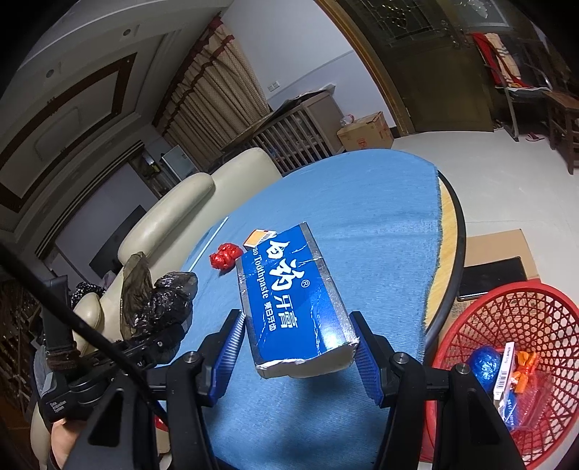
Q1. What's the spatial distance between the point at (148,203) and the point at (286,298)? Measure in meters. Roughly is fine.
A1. The actual distance between the point at (148,203) and the point at (286,298) is close to 4.7 m.

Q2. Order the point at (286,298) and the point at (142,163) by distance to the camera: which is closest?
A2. Between the point at (286,298) and the point at (142,163), the one closer to the camera is the point at (286,298).

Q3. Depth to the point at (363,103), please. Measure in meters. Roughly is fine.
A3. Seen from the camera, the point at (363,103) lies at a depth of 2.0 m.

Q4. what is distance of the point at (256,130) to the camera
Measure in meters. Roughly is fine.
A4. The range from the camera to the point at (256,130) is 2.1 m.

